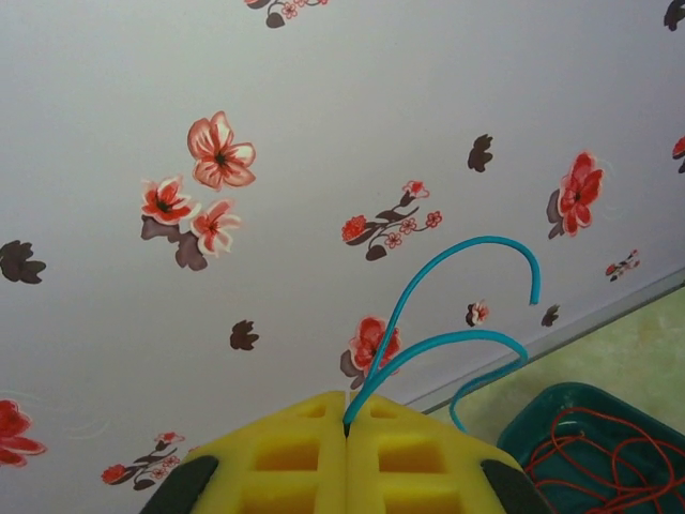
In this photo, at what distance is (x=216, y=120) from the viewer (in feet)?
1.18

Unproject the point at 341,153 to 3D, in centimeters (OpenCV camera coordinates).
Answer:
(-0.1, -10.0, 41.0)

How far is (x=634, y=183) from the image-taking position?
0.57 metres

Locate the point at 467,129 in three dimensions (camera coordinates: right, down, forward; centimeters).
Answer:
(13.2, -13.5, 44.5)

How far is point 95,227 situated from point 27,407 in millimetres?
211

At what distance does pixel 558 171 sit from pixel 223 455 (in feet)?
1.80

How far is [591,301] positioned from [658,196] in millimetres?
181

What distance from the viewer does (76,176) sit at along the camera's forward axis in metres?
0.34

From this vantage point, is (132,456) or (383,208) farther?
(132,456)

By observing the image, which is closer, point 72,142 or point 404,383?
point 72,142

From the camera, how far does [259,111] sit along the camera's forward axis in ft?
1.20

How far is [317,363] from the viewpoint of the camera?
52.6 centimetres

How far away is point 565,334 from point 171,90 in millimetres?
630

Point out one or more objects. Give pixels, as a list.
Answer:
- light blue cable (476, 241)

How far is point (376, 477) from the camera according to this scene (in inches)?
2.38

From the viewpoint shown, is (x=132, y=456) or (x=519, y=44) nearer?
(x=519, y=44)

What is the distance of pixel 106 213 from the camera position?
0.36 meters

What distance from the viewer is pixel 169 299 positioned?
16.46 inches
